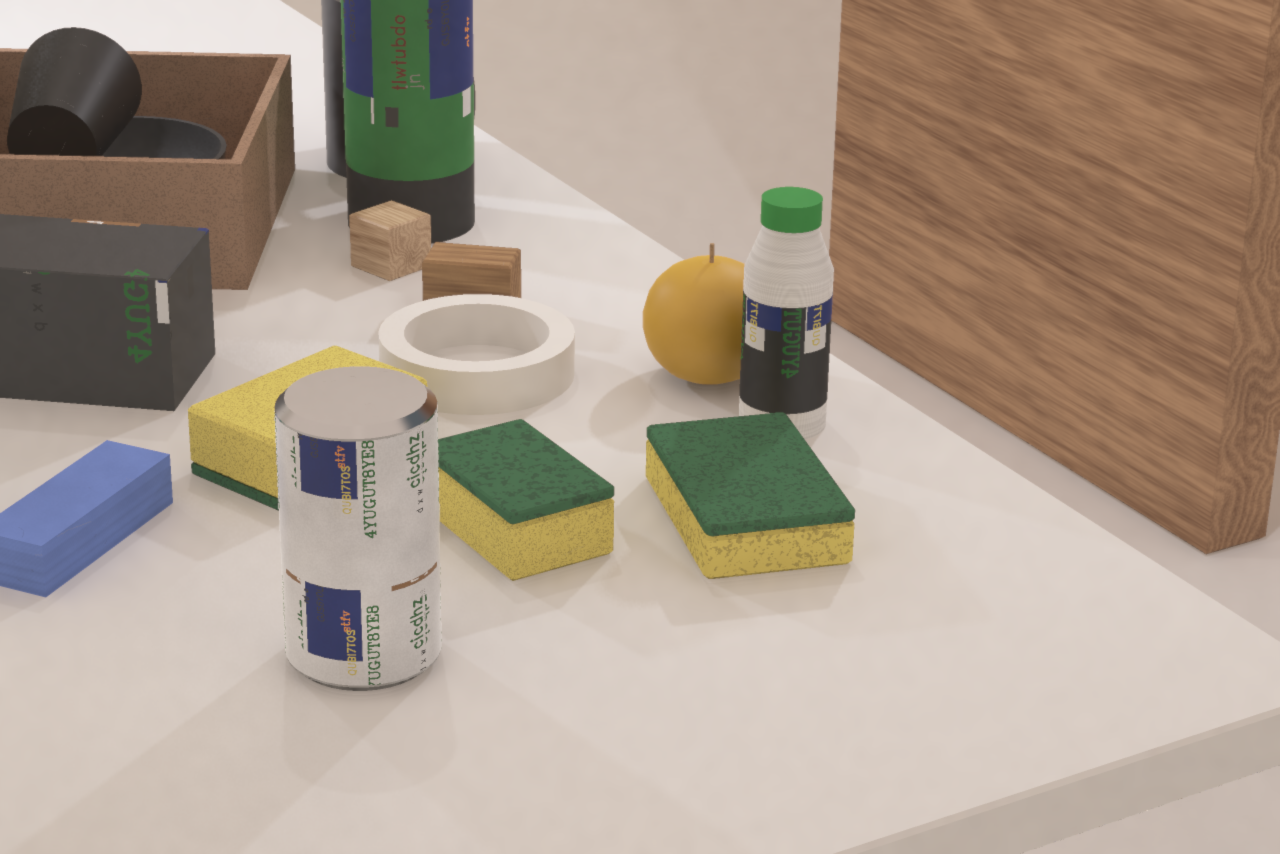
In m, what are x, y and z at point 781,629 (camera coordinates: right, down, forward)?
(0.062, 0.088, 1.167)

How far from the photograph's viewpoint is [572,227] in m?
1.60

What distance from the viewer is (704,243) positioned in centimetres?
329.8

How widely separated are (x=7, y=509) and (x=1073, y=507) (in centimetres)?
162.9

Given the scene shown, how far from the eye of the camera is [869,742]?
1.08m

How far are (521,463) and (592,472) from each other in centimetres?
3.4

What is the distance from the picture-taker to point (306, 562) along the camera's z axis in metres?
1.09

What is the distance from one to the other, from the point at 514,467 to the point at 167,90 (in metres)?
0.54

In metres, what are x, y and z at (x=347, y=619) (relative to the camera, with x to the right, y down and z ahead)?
(-0.120, 0.079, 1.095)

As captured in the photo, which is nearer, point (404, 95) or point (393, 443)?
point (393, 443)

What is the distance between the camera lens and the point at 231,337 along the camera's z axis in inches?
56.85

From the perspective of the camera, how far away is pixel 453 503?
123.2cm

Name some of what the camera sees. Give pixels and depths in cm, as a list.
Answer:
- bottle (787,312): 130.8 cm
- sponge (523,500): 119.7 cm

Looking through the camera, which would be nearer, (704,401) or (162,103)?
(704,401)

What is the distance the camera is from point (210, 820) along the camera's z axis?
1025 mm

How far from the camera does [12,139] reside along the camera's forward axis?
1517 mm

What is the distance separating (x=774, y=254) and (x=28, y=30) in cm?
84.1

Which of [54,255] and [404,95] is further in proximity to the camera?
[404,95]
